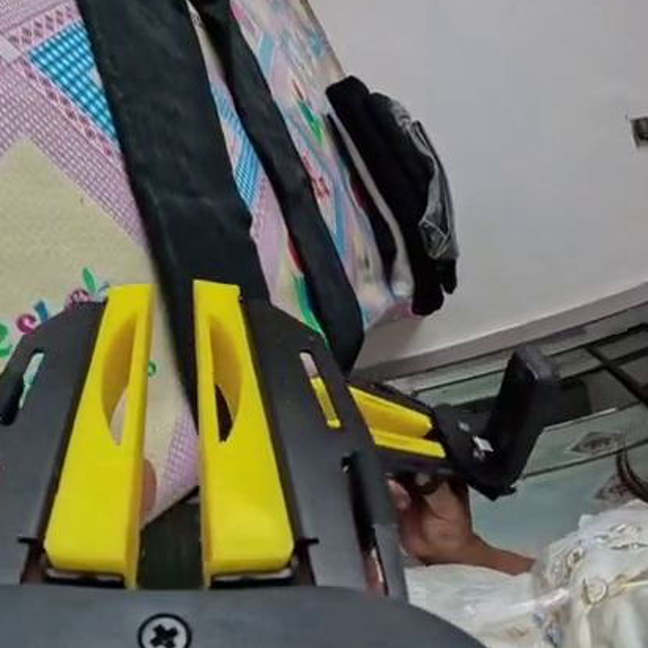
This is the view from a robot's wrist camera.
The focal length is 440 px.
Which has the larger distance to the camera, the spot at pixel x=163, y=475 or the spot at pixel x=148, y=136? the spot at pixel x=148, y=136
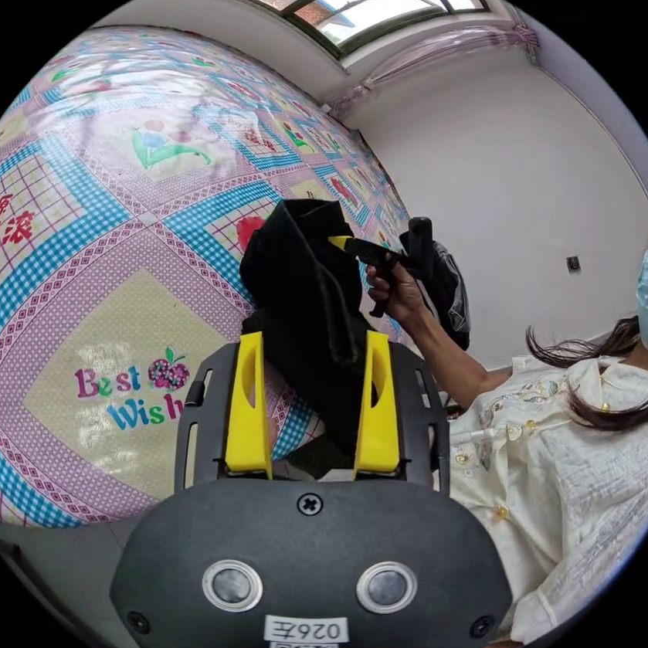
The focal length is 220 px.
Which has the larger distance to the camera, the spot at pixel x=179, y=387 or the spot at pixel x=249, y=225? the spot at pixel x=249, y=225
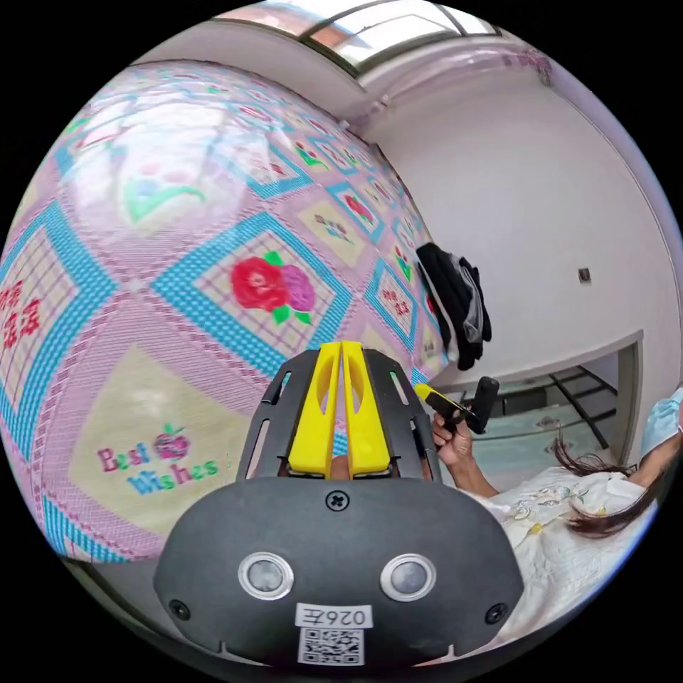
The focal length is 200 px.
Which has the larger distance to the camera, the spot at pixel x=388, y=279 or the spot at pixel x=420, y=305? the spot at pixel x=420, y=305
